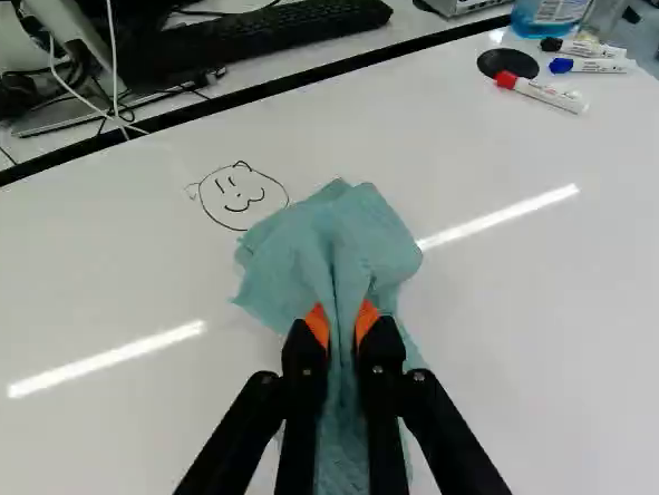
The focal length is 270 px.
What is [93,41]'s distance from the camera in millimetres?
365

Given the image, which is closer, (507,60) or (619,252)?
(619,252)

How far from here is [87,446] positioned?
0.684 feet

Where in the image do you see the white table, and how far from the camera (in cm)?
(555, 356), 21.0 cm

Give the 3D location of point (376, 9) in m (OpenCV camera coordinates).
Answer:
(0.079, -0.395, 0.458)

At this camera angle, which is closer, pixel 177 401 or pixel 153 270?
pixel 177 401

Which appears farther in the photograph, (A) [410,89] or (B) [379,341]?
(A) [410,89]

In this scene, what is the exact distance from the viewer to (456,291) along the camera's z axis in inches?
9.71

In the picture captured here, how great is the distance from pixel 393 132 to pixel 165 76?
0.360 m

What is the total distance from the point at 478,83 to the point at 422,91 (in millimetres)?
85

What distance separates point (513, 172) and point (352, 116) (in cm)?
21.9

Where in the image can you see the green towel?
(338, 249)

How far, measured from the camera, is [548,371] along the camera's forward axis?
0.205 meters

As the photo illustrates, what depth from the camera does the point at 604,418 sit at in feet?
0.604

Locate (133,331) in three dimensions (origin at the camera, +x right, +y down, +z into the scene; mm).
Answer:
(-187, 81, 256)

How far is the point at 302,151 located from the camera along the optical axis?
1.176 ft

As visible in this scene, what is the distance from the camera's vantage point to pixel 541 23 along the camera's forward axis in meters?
0.413

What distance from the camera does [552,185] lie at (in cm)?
29.3

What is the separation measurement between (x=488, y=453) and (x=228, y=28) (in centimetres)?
64.9
